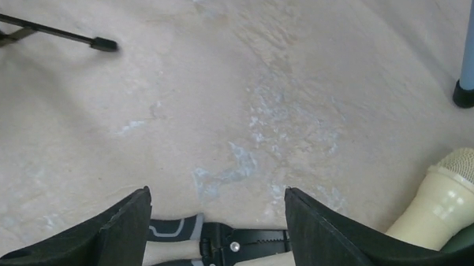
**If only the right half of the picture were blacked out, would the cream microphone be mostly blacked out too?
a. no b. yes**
b

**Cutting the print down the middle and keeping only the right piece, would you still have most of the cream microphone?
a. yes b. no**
a

